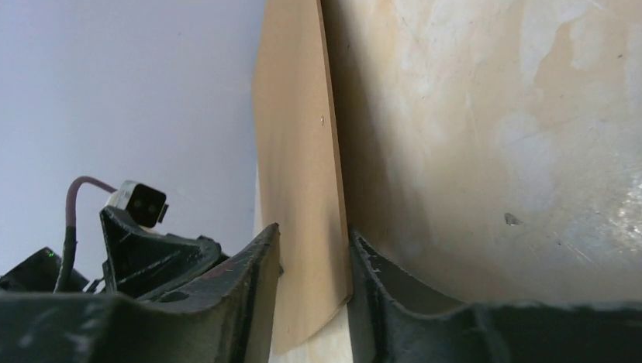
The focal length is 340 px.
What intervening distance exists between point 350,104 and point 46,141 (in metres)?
0.519

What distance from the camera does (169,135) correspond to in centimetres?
52.9

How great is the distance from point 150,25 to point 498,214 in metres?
0.545

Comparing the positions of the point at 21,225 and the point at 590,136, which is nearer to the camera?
the point at 590,136

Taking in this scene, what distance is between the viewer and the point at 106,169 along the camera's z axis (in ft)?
1.699

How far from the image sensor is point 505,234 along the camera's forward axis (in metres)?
0.085

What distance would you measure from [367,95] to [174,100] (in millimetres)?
444

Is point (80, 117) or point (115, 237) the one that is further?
point (80, 117)

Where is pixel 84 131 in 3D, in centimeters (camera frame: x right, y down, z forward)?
(-35.3, -7.4, 49.6)

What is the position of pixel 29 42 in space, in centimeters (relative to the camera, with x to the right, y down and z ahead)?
(-39.4, -18.9, 44.9)

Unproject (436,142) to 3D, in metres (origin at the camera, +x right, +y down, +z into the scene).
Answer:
(0.038, -0.013, 0.112)

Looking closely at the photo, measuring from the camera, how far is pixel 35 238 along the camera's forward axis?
0.516 meters

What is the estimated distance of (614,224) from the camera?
0.062 m

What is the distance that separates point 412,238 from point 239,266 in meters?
0.064

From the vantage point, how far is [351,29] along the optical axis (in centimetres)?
18.1

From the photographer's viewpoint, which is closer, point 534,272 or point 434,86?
point 534,272

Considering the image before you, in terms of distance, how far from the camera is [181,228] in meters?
0.575

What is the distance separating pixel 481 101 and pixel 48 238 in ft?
2.131

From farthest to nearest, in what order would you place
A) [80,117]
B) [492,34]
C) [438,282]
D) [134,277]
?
[80,117], [134,277], [438,282], [492,34]

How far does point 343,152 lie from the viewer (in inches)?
7.50

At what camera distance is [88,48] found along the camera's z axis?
46.9cm

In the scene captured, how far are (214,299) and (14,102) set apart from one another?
581mm

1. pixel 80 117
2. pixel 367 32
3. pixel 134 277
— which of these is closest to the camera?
pixel 367 32
